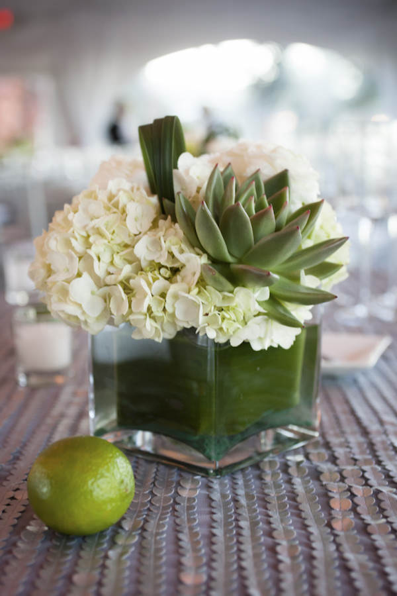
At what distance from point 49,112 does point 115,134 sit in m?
1.90

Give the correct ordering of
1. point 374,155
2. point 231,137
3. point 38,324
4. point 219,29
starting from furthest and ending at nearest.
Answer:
point 219,29, point 231,137, point 374,155, point 38,324

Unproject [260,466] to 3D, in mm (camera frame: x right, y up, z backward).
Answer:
(58, -158, -561)

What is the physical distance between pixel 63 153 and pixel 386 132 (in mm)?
6991

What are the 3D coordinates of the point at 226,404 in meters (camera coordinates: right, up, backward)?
(0.02, -0.09, -0.52)

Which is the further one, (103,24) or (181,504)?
(103,24)

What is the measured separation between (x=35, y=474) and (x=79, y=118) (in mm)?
8195

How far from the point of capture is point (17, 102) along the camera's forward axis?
26.6 ft

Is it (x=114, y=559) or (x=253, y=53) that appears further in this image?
(x=253, y=53)

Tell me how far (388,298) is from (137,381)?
88 cm

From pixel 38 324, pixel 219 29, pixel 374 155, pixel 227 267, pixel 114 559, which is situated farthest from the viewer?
pixel 219 29

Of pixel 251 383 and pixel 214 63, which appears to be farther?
pixel 214 63

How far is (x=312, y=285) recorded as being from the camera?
1.69ft

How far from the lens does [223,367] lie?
511 millimetres

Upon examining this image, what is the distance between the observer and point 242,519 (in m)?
0.47

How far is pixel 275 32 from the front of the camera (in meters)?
7.36

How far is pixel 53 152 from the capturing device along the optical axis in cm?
779

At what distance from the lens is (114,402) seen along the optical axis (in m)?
0.59

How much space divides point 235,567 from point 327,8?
788cm

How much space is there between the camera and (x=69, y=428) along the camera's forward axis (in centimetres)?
68

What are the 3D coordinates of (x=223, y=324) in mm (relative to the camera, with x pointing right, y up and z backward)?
(20, -21, -471)

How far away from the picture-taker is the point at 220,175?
50 cm

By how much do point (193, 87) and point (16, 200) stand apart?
6262 millimetres
